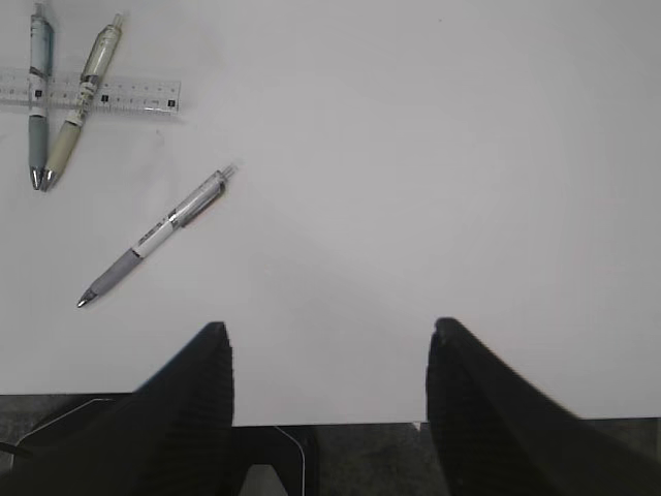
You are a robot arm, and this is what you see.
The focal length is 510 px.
the ruler relative to the jaws, all three axes please
A) left by 151 mm / up by 5 mm / forward by 299 mm
B) right by 151 mm / up by 5 mm / forward by 299 mm
A) left by 151 mm / up by 5 mm / forward by 299 mm
How far are you from the grey pen seen at (x=39, y=28)? Measure from the fingertips.
A) 394 mm
B) 863 mm
A) 394 mm
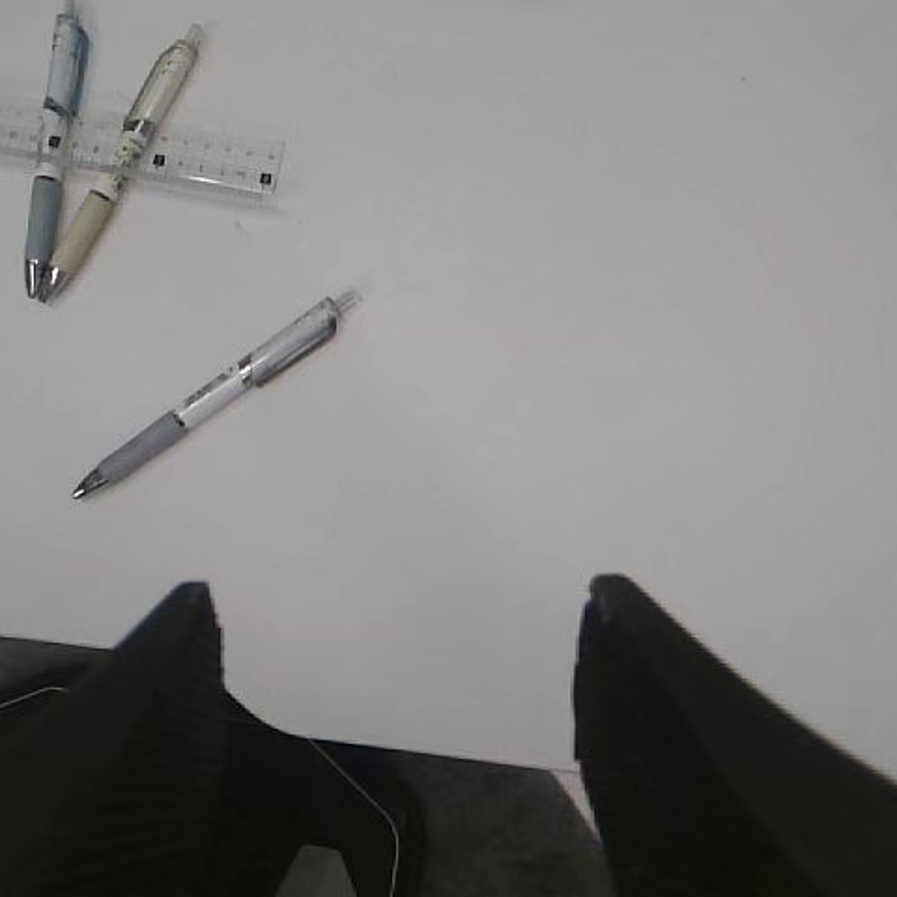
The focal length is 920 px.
the ruler relative to the jaws, all three axes please
A) right by 87 mm / up by 6 mm / forward by 331 mm
B) left by 87 mm / up by 6 mm / forward by 331 mm
B) left by 87 mm / up by 6 mm / forward by 331 mm
How far are you from the grey pen seen at (x=316, y=326)? Measure from the fingertips.
A) 194 mm
B) 287 mm
B) 287 mm
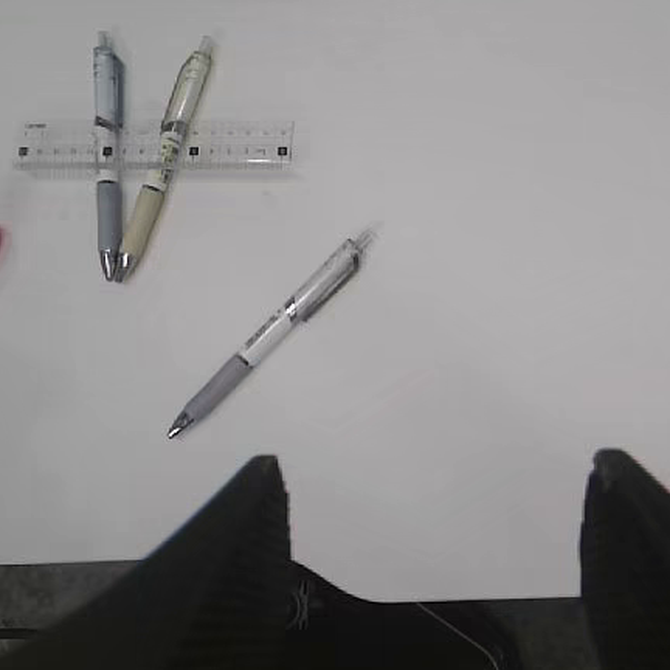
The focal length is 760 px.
the grey pen seen at (x=109, y=69) relative to the jaws, all three axes please
A) left by 175 mm / up by 20 mm / forward by 361 mm
B) right by 175 mm / up by 20 mm / forward by 361 mm
A) left by 175 mm / up by 20 mm / forward by 361 mm
How far are you from the ruler? Measure from the fingertips.
A) 1603 mm
B) 3232 mm
C) 394 mm
D) 795 mm
C) 394 mm
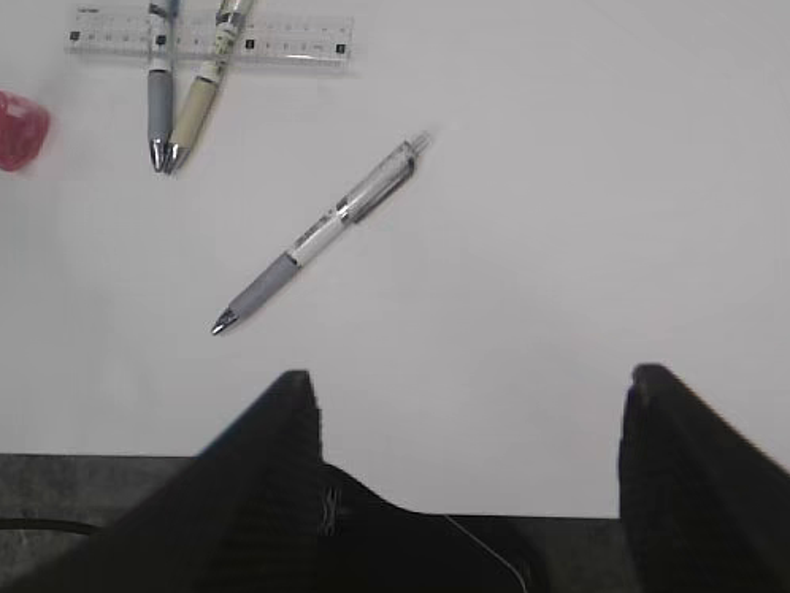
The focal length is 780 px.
How far are you from the pink sharpener? Measure from the fingertips.
A) 175 mm
B) 384 mm
C) 1838 mm
D) 840 mm
B) 384 mm
